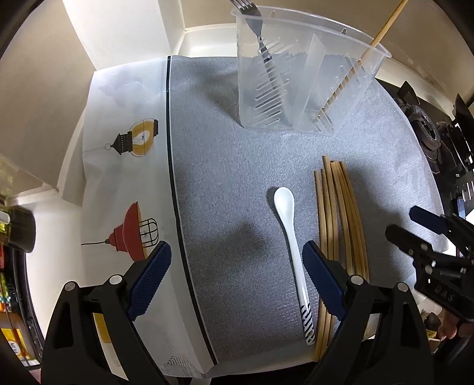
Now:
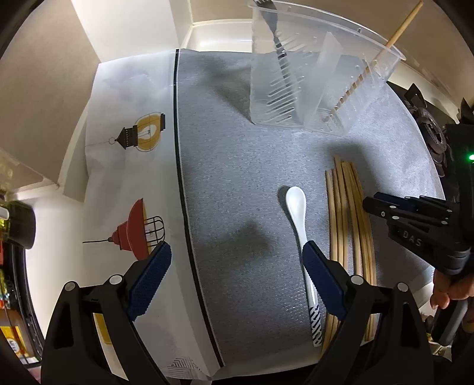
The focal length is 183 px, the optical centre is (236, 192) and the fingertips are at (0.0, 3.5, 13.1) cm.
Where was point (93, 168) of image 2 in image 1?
[90, 173]
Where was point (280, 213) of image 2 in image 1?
[269, 214]
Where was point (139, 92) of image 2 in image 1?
[133, 99]
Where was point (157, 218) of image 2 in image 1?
[151, 220]
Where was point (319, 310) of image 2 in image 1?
[310, 309]
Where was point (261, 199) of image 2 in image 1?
[251, 201]
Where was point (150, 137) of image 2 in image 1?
[144, 142]
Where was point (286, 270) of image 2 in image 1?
[276, 269]
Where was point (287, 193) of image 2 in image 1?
[275, 194]
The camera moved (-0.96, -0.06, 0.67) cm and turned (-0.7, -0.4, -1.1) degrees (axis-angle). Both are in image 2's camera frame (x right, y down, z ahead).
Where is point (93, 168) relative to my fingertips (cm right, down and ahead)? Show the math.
Match in image 1: (90, 173)
Lens distortion: too large to triangulate
Depth: about 18.5 cm
Right of the camera: about -19.1 cm
Down from the camera: about -3.2 cm
From the fingertips = (right, down, depth) - fingertips = (-19.1, -3.2, 18.5) - (0.0, 3.5, 13.1) = (-19.1, -6.7, 5.4) cm
Between the fingers? no
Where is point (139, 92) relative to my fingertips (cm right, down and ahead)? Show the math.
Match in image 1: (133, 99)
Lens distortion: too large to triangulate
Depth: about 21.9 cm
Right of the camera: about -15.0 cm
Down from the camera: about -15.3 cm
From the fingertips = (right, down, depth) - fingertips = (-15.0, -15.3, 21.9) - (0.0, 3.5, 13.1) = (-15.0, -18.8, 8.8) cm
Between the fingers? no
